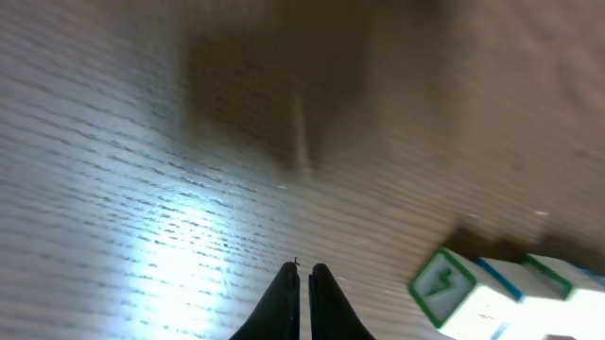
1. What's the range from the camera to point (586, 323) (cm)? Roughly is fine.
16 cm or so.
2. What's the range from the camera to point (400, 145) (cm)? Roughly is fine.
13 cm or so.
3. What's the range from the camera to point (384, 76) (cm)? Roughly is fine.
12 cm or so.
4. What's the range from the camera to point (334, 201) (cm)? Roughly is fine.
13 cm or so.
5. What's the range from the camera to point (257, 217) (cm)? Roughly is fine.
13 cm or so.
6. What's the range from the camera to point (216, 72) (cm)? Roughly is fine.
10 cm or so.
